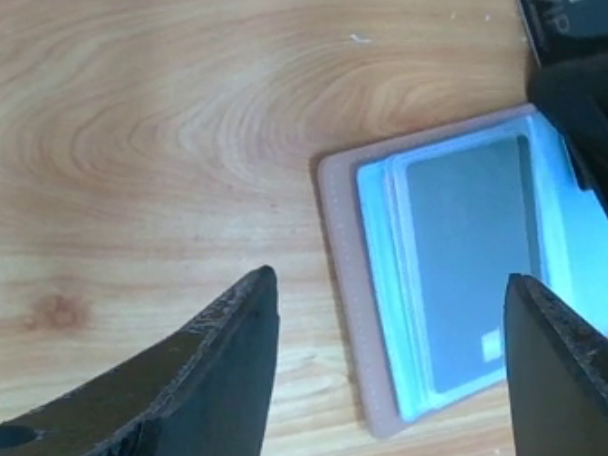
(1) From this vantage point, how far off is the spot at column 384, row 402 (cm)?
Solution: 28.0 cm
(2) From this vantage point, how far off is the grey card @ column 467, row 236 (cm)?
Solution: 27.5 cm
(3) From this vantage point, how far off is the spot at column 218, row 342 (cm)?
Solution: 10.7 cm
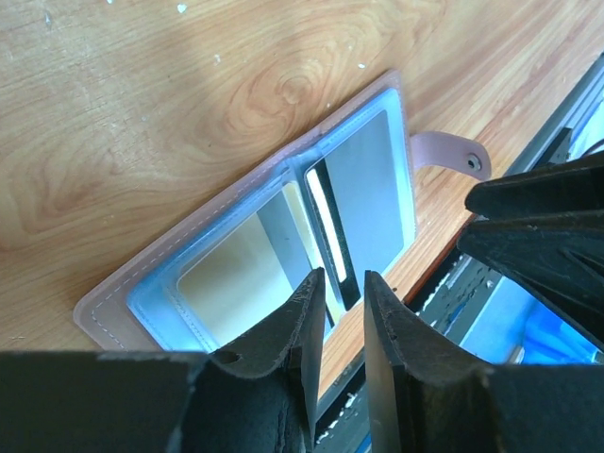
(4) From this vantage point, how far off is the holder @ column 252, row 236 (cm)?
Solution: 14.4 cm
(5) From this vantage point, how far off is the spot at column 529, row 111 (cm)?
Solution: 35.0 cm
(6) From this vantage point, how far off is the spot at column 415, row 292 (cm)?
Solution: 30.1 cm
